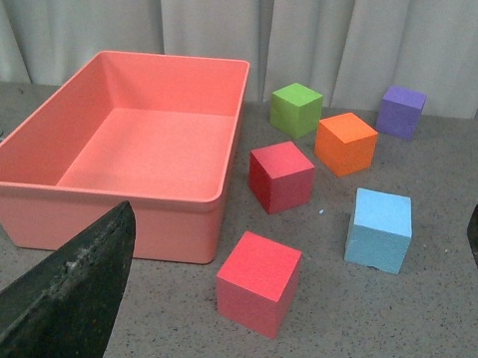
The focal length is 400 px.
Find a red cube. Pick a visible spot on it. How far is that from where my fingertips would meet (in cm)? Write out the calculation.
Where the fingertips would meet: pixel (302, 216), depth ~ 10.2 cm
Red cube: pixel (256, 278), depth ~ 34.3 cm
Forward = object depth - fingertip depth = 34.3 - 10.2 = 24.1 cm
Right of the fingertips ~ -1.4 cm
Down from the fingertips ~ 9.7 cm
Straight-line distance = sqrt(forward**2 + right**2 + down**2) = sqrt(24.1**2 + (-1.4)**2 + 9.7**2) = 26.0 cm
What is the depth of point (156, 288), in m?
0.395
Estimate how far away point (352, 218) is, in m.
0.425
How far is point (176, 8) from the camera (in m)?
0.658
